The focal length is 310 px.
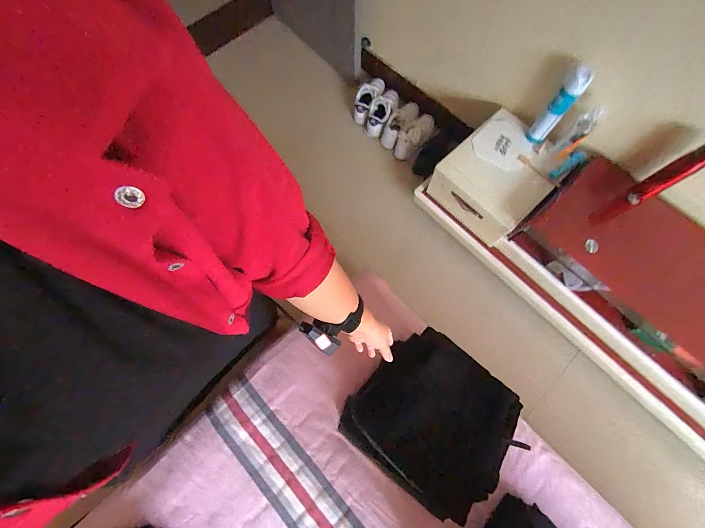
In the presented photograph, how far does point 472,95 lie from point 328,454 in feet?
4.80

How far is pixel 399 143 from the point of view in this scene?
1.45m

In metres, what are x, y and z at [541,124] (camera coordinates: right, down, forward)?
(0.666, -0.492, 1.078)

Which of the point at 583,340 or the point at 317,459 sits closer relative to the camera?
the point at 317,459

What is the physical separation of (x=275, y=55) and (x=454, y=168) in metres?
1.11

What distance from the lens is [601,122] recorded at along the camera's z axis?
965 mm

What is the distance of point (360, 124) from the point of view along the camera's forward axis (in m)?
1.56

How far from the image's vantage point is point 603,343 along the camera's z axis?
111.3 centimetres

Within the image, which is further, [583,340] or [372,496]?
[583,340]

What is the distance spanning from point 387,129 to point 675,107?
0.98 metres

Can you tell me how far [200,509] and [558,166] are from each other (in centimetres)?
145.3

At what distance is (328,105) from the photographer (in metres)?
1.60

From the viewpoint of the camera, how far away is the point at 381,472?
0.70m

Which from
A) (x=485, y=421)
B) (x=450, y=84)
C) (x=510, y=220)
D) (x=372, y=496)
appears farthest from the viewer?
(x=450, y=84)

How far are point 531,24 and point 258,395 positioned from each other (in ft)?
4.27

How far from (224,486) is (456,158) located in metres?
1.24

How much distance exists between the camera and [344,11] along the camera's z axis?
4.572ft

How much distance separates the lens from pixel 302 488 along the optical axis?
0.70 meters

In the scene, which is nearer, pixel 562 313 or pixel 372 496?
pixel 372 496

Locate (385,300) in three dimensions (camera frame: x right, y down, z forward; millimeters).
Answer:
(89, 98, 832)

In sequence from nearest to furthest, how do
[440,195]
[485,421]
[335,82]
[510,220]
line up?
[485,421]
[510,220]
[440,195]
[335,82]

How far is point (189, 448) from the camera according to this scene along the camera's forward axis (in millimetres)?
729

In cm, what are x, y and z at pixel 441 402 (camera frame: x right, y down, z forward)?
(19.5, 30.4, 67.1)
